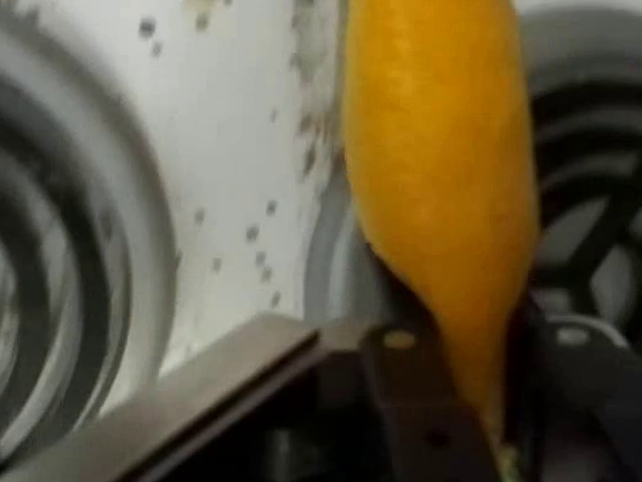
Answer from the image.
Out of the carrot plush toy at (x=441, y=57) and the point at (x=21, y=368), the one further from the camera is the point at (x=21, y=368).
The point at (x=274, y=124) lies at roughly 8.1 inches from the camera.
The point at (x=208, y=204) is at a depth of 8.1 inches.
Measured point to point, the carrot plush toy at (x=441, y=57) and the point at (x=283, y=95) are 2.6 inches apart.
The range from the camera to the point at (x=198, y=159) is 8.0 inches.
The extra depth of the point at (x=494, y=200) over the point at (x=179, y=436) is 1.6 inches.
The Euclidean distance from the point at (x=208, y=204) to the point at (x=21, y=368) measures 2.2 inches.
